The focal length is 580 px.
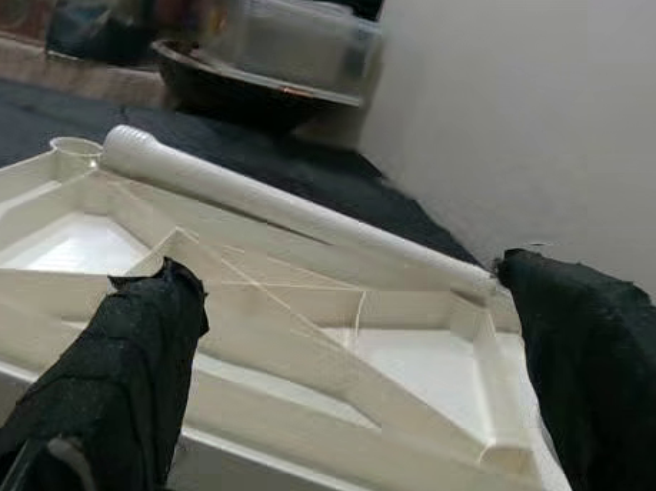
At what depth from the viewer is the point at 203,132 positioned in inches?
34.47

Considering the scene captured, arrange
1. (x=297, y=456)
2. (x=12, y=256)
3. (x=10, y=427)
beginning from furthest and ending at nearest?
(x=12, y=256) > (x=297, y=456) > (x=10, y=427)

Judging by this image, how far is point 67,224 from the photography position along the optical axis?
0.442 m

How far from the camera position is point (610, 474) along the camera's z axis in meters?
0.073

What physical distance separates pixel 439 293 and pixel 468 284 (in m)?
0.026

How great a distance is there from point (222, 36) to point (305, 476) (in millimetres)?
876

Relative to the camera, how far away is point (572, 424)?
8.1cm

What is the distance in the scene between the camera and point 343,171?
904 millimetres

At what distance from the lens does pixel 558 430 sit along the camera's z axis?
8.4 centimetres

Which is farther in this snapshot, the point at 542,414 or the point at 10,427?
the point at 542,414

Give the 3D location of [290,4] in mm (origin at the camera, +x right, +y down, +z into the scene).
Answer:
(-59, -385, 908)

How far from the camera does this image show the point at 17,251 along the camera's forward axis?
0.376 m

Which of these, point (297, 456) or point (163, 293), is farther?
point (297, 456)

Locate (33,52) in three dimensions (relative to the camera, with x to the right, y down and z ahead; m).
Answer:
(-0.573, -0.377, 1.099)

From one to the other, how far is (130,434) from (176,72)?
98.6 cm

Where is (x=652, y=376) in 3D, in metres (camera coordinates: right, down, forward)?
(0.037, 0.015, 0.068)

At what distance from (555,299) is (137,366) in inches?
2.40

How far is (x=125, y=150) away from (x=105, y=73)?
755 millimetres

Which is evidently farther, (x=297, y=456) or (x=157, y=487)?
(x=297, y=456)

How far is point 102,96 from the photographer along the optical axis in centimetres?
117.3

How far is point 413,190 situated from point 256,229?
46.1 centimetres

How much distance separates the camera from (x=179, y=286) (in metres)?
0.099

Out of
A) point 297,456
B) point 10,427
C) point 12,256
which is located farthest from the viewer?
point 12,256
